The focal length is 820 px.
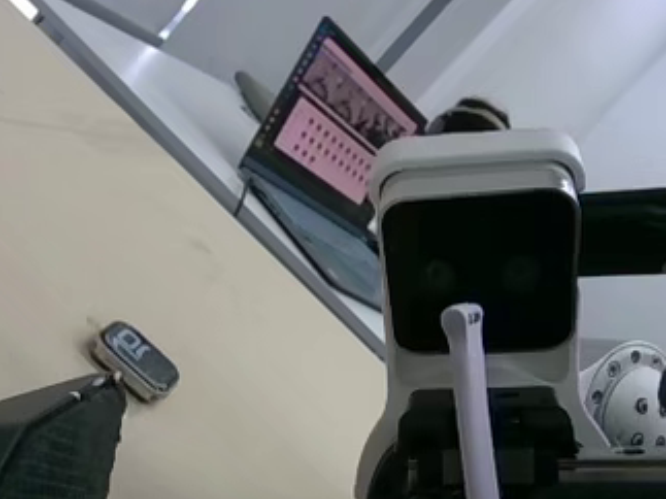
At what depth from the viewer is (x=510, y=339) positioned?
7.42 inches

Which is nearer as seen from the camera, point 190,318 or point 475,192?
point 475,192

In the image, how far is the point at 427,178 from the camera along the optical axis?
0.180 meters

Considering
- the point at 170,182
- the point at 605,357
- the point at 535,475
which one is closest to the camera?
the point at 535,475

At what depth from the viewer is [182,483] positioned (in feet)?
1.043

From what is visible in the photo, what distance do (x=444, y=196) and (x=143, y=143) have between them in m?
0.576

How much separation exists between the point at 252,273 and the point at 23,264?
0.941ft

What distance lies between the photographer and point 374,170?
18.8cm

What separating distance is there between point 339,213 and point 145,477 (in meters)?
1.019

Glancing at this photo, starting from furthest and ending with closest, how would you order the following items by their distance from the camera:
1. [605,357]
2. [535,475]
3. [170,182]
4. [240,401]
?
[170,182] → [240,401] → [605,357] → [535,475]

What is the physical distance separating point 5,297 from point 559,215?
0.242 meters

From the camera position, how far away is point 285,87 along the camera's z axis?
1111mm

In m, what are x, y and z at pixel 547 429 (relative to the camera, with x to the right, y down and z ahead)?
(0.046, 0.039, 0.173)

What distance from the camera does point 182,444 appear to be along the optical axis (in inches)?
13.58

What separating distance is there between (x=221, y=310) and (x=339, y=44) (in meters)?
0.711

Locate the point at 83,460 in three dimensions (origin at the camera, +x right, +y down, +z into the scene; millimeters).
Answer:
(-28, 23, 87)

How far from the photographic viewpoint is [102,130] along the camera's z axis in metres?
0.642

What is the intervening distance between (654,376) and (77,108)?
49.2cm

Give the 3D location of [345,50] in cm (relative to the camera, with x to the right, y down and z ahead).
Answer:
(1.4, -27.8, 116.2)

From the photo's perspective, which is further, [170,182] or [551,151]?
[170,182]

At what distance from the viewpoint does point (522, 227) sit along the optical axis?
0.579ft

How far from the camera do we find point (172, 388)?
360 millimetres

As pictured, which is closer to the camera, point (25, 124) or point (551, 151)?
point (551, 151)
